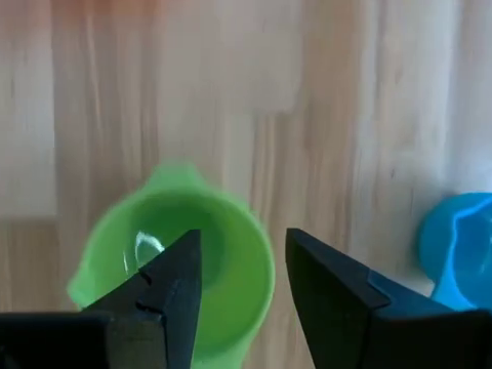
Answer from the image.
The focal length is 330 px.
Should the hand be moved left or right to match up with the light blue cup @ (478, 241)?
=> Right.
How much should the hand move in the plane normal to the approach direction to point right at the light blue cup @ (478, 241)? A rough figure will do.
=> 14 centimetres to the right; 4 centimetres down.
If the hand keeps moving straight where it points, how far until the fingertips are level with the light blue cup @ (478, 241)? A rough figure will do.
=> 7 centimetres.
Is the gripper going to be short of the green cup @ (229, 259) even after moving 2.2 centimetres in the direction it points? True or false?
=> True.
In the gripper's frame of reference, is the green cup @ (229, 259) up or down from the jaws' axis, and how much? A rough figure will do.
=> 4 centimetres down.
